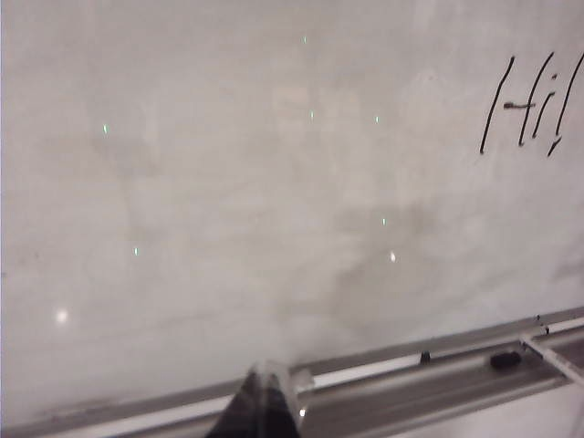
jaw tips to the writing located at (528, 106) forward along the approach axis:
0.321 meters
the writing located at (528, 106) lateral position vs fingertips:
0.215 meters right
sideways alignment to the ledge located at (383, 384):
0.103 meters right
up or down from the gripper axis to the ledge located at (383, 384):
down
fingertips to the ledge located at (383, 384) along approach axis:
0.261 meters
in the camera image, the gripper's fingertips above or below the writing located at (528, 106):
below
